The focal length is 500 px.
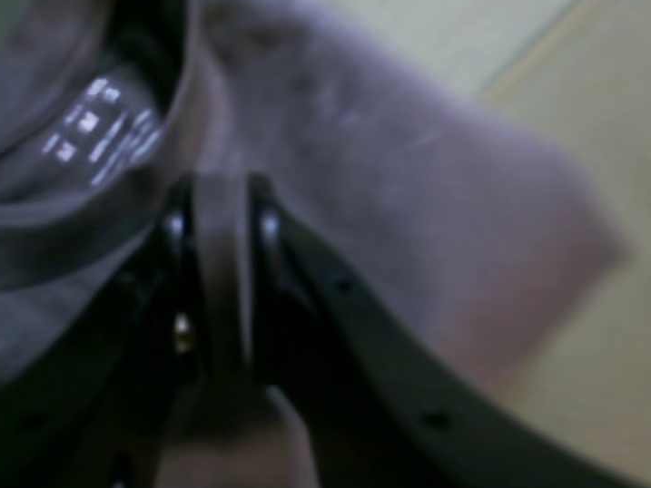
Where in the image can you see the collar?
[19,183]

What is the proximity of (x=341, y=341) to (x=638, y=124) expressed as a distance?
0.190 meters

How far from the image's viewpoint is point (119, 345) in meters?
0.068

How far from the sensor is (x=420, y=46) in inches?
8.35

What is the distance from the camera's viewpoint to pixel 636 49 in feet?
0.717

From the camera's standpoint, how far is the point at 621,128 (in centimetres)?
21.2

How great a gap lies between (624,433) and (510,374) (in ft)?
0.143

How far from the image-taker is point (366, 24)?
0.695 feet

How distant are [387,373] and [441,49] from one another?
178 mm

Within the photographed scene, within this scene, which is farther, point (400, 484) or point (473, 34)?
point (473, 34)

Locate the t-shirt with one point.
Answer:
[363, 146]

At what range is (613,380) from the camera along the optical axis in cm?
19.9

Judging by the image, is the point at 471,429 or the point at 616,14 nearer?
the point at 471,429

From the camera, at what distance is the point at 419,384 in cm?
6.6

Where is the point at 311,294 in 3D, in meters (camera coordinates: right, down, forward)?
(-0.003, 0.009, 0.085)

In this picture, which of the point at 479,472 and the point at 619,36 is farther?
the point at 619,36

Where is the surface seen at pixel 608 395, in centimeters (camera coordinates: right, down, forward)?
(10.0, 5.5, 19.9)

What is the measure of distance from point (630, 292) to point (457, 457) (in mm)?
177

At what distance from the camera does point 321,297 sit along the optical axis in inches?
3.24
